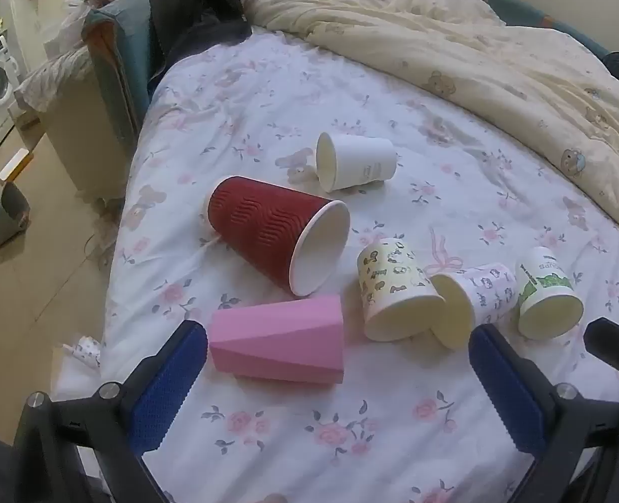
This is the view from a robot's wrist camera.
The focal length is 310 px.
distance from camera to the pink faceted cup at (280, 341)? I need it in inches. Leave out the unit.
7.9

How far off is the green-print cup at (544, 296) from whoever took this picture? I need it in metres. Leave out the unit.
0.216

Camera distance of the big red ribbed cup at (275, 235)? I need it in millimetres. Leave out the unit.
237

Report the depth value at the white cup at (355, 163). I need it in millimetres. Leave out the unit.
321

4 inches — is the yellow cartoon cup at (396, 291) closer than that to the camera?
No.

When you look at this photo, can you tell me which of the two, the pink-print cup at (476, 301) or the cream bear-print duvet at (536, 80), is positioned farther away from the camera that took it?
cream bear-print duvet

